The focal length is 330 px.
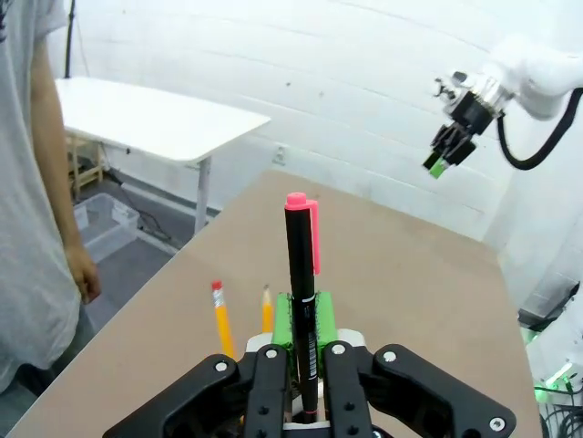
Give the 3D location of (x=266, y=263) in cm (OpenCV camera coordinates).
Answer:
(-3.7, 5.9, 49.0)

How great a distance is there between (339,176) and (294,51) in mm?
705

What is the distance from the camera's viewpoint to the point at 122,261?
1.658 m

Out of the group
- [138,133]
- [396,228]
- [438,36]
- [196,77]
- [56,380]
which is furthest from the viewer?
[196,77]

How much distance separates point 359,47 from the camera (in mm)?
1408

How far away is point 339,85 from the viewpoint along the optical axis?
1.532 meters

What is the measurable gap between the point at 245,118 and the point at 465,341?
994mm

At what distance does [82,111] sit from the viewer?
0.904 metres

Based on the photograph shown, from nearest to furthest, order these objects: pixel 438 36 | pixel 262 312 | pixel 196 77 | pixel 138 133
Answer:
pixel 262 312
pixel 138 133
pixel 438 36
pixel 196 77

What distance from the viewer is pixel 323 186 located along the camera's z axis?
0.759 meters

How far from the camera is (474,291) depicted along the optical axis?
0.545 meters

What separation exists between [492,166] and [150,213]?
6.739ft

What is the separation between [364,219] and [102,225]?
170.0cm

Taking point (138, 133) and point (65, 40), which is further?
point (65, 40)

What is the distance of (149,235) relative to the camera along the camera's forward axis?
6.050ft

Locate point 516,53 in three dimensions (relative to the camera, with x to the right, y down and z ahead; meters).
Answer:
(0.386, -0.291, 0.417)

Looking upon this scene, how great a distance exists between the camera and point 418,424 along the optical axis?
0.279ft

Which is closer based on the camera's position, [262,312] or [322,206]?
[262,312]

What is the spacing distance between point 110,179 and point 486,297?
2.499 metres

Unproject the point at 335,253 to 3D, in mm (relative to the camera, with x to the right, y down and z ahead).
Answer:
(74, 50, 549)

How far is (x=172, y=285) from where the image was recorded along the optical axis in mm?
410

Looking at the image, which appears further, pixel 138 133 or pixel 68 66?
pixel 68 66

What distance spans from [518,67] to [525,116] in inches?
46.42
